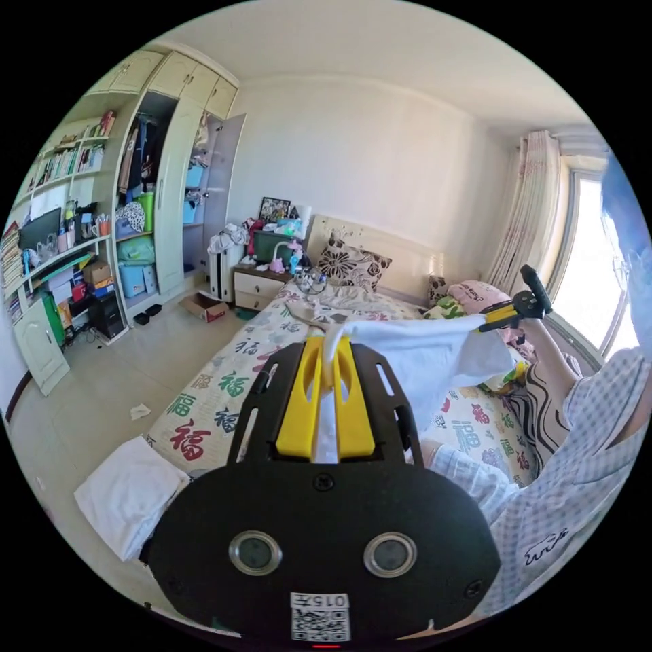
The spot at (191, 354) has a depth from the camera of 1.17 m.
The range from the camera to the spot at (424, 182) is 1.36 m.
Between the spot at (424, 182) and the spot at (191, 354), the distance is 2.51 m.
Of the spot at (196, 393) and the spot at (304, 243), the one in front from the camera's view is the spot at (196, 393).
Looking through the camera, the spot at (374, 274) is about 1.59 m away.
